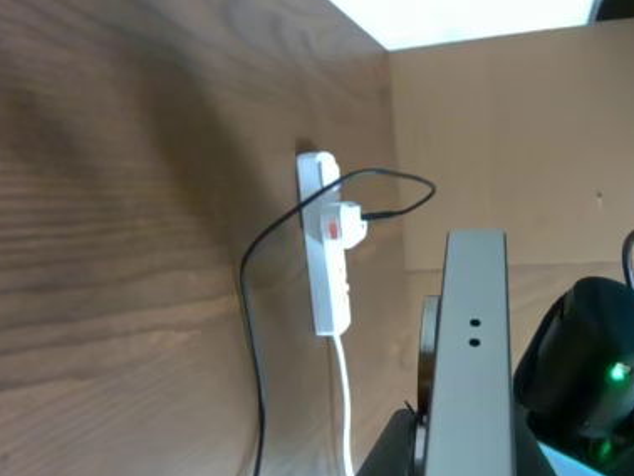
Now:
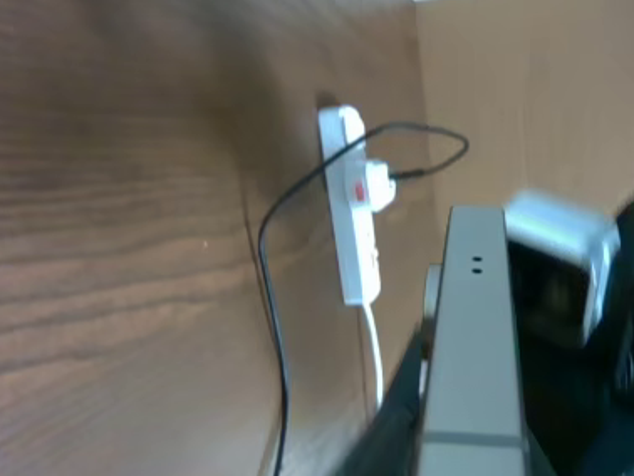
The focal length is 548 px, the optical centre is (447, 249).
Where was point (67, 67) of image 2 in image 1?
[83, 120]
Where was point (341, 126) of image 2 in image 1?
[318, 170]
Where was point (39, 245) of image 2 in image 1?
[52, 275]
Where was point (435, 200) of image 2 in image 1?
[403, 238]
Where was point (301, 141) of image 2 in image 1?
[278, 185]
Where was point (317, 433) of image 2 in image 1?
[287, 458]
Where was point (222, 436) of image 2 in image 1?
[200, 456]
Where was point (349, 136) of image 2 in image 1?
[325, 179]
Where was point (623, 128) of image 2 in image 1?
[580, 174]
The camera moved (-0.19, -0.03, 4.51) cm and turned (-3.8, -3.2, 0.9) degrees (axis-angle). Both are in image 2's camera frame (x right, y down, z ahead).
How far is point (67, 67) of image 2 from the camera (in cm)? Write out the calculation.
In image 1: (83, 120)
Lens distortion: small
Without the rotation = (83, 120) rotated by (3.8, 3.2, -0.9) degrees = (118, 92)
Disparity in x = 118 - 67 = 51 px
Pixels from centre = 118 - 447 = -329 px
Depth = (focal length × move right - pixels from centre × move ahead) / disparity = (548 × (-0.19) - (-329) × 4.51) / 51 = (-104.12 - (-1483.79)) / 51 = 1379.67 / 51 = 27.1 cm
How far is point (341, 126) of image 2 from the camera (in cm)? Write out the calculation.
In image 1: (318, 170)
Lens distortion: small
Without the rotation = (318, 170) rotated by (3.8, 3.2, -0.9) degrees = (347, 135)
Disparity in y = 135 - 126 = 9 px, too small to triangulate
Depth ≈ 54.3 cm
